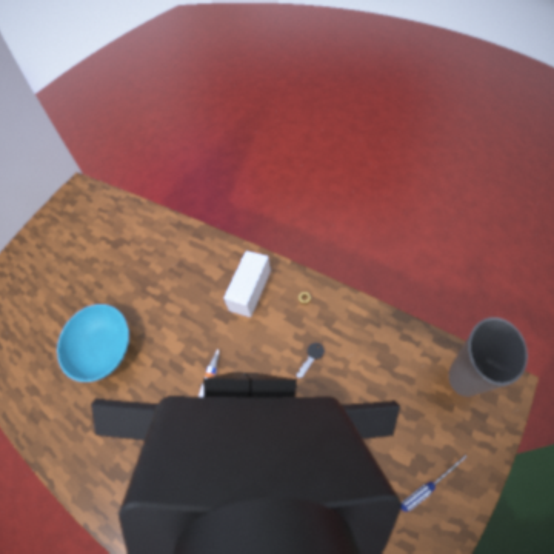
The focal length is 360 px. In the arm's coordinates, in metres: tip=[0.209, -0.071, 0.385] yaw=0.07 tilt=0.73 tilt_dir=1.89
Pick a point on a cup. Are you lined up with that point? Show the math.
Cup: pixel (490, 356)
Spot straight below the gripper: (280, 439)
Gap right in the picture ≈ 0.286 m
Gap up in the picture ≈ 0.068 m
Picture right, in the arm's axes = (cos(yaw), sin(yaw)) = (cos(0.07), sin(0.07)) = (0.998, 0.070)
Picture up, in the arm's axes = (-sin(yaw), cos(yaw)) = (-0.070, 0.998)
Move = gap right * picture right + gap up * picture up = 0.286 * (0.998, 0.070) + 0.068 * (-0.070, 0.998) = (0.281, 0.088) m
Target = tip + move = (0.209, -0.071) + (0.281, 0.088) = (0.490, 0.017) m
Distance to move = sqrt(0.281^2 + 0.088^2) = 0.294 m
Lined up (within 0.02 m)? 0.294 >= 0.02, so no
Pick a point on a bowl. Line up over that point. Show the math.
Bowl: pixel (93, 343)
Spot straight below the gripper: (280, 439)
Gap right in the picture ≈ -0.287 m
Gap up in the picture ≈ 0.143 m
Picture right, in the arm's axes = (cos(yaw), sin(yaw)) = (cos(0.07), sin(0.07)) = (0.998, 0.070)
Picture up, in the arm's axes = (-sin(yaw), cos(yaw)) = (-0.070, 0.998)
Move = gap right * picture right + gap up * picture up = -0.287 * (0.998, 0.070) + 0.143 * (-0.070, 0.998) = (-0.296, 0.123) m
Target = tip + move = (0.209, -0.071) + (-0.296, 0.123) = (-0.087, 0.052) m
Distance to move = sqrt((-0.296)^2 + 0.123^2) = 0.321 m
Already lined up (within 0.02 m)? 0.321 >= 0.02, so no
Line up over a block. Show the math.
Block: pixel (248, 283)
Spot straight below the gripper: (280, 439)
Gap right in the picture ≈ -0.034 m
Gap up in the picture ≈ 0.208 m
Picture right, in the arm's axes = (cos(yaw), sin(yaw)) = (cos(0.07), sin(0.07)) = (0.998, 0.070)
Picture up, in the arm's axes = (-sin(yaw), cos(yaw)) = (-0.070, 0.998)
Move = gap right * picture right + gap up * picture up = -0.034 * (0.998, 0.070) + 0.208 * (-0.070, 0.998) = (-0.048, 0.205) m
Target = tip + move = (0.209, -0.071) + (-0.048, 0.205) = (0.161, 0.134) m
Distance to move = sqrt((-0.048)^2 + 0.205^2) = 0.211 m
Already lined up (within 0.02 m)? 0.211 >= 0.02, so no
